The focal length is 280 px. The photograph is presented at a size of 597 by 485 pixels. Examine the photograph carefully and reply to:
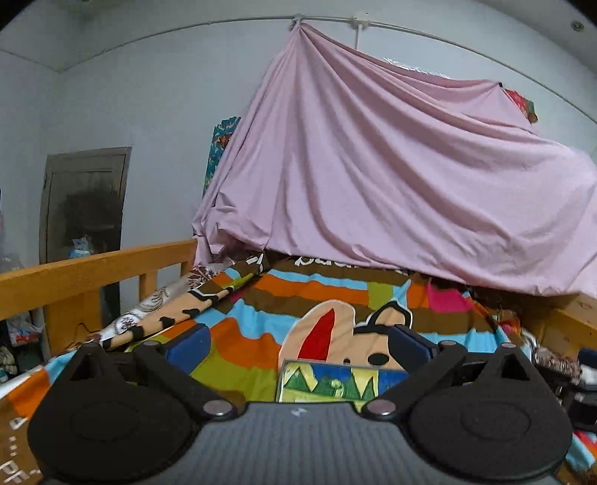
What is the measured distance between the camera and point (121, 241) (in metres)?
1.205

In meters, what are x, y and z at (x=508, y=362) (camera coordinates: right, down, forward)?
(0.075, 0.041, 0.071)

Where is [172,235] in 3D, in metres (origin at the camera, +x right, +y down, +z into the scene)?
(-0.562, -0.037, 1.154)

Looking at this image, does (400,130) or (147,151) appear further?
(147,151)

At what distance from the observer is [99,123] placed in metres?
1.198

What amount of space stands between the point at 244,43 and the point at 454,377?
142.2 centimetres

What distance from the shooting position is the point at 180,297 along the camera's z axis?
529 millimetres

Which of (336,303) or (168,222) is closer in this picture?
(336,303)

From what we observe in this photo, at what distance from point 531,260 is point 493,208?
0.620 feet

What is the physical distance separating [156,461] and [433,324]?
0.641 meters

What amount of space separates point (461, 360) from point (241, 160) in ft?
2.872

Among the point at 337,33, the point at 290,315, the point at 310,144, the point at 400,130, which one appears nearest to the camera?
the point at 290,315

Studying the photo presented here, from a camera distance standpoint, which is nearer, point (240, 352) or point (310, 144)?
point (240, 352)

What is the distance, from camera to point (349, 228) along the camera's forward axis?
0.777 meters

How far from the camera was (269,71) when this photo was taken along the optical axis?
0.914m

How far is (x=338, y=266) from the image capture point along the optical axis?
72.1 centimetres

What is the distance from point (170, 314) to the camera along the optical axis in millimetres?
461

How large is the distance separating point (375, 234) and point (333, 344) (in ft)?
1.190

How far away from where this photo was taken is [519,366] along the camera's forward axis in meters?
0.064

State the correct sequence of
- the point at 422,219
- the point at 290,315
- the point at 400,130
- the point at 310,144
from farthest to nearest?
the point at 310,144
the point at 400,130
the point at 422,219
the point at 290,315

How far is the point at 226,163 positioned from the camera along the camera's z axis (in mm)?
860

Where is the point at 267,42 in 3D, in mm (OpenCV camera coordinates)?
(-143, -925, 1032)

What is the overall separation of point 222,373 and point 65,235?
163.4 centimetres
